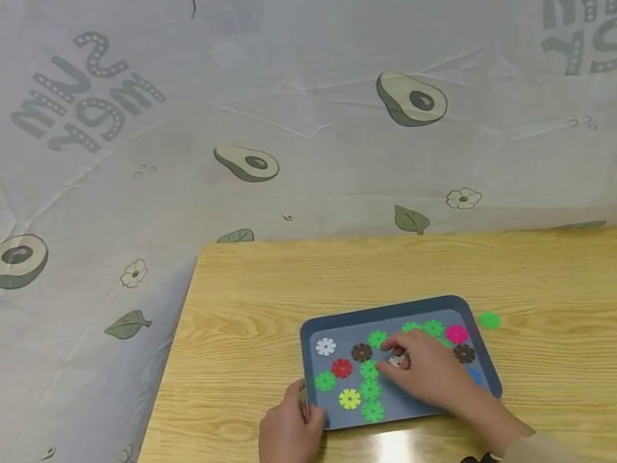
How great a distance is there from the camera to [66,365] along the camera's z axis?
2.201 ft

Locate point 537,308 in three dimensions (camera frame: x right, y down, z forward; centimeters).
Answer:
(35.5, 13.2, 68.9)

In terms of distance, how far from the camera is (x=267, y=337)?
749mm

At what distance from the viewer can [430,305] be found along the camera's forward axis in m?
0.706

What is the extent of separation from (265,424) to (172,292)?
364 millimetres

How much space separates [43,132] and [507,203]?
66.6cm

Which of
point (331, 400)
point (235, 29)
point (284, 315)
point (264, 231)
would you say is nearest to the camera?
point (235, 29)

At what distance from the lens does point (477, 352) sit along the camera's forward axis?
0.656m

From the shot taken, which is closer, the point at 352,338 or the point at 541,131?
the point at 541,131

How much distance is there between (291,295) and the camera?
796 mm

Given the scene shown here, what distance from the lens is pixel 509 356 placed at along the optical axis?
2.129ft

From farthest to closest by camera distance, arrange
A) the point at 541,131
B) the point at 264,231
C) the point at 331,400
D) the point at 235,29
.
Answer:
the point at 264,231
the point at 331,400
the point at 541,131
the point at 235,29

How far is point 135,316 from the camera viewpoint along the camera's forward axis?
0.796 metres

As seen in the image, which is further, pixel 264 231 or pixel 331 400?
pixel 264 231

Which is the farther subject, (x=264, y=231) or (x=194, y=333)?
(x=264, y=231)

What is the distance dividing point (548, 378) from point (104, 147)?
70.2 centimetres

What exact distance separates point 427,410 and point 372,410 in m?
0.077

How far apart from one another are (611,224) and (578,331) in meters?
0.225

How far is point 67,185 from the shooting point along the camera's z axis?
595 millimetres

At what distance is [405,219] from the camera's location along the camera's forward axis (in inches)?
31.28

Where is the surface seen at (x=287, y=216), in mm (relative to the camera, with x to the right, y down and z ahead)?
(-39, -30, 824)

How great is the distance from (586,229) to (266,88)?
1.919 ft

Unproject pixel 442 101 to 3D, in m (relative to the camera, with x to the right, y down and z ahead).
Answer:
(0.177, -0.190, 0.584)
